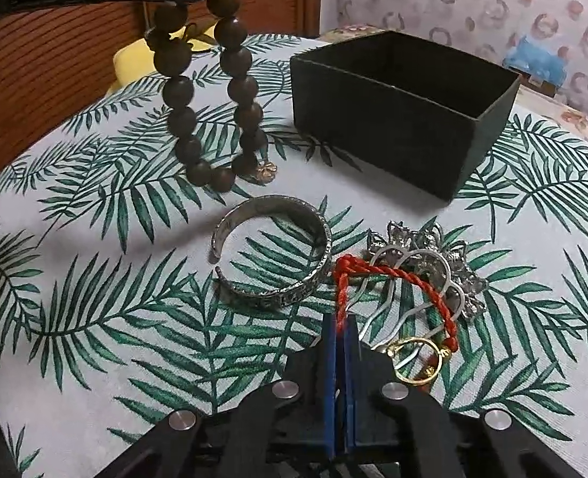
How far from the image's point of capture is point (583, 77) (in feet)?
3.81

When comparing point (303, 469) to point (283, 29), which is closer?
point (303, 469)

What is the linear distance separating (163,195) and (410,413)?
0.607ft

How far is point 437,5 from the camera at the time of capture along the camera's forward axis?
4.934 feet

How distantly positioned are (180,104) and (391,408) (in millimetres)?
125

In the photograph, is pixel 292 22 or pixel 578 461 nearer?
pixel 578 461

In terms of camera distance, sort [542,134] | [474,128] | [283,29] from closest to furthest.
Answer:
[474,128] < [542,134] < [283,29]

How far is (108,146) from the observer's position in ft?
0.82

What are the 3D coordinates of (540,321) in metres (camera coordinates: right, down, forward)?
(0.117, 0.040, 0.122)

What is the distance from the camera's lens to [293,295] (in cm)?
14.0

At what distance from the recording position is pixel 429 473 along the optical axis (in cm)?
4.7

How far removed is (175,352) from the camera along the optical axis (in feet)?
0.43

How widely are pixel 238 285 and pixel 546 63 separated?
207.6 centimetres

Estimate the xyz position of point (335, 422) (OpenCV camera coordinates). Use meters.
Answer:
(0.009, 0.045, 0.071)

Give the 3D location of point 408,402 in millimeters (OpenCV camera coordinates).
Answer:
(26, 39, 68)

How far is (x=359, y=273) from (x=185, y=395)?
0.09m

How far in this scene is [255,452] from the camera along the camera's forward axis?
5.7 centimetres

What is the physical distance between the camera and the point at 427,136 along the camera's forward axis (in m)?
0.16

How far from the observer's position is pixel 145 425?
0.11m

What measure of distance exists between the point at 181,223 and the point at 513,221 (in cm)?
19.5

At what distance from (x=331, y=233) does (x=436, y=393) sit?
8.5 cm

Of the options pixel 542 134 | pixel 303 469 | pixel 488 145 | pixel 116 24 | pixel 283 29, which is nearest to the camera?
pixel 303 469
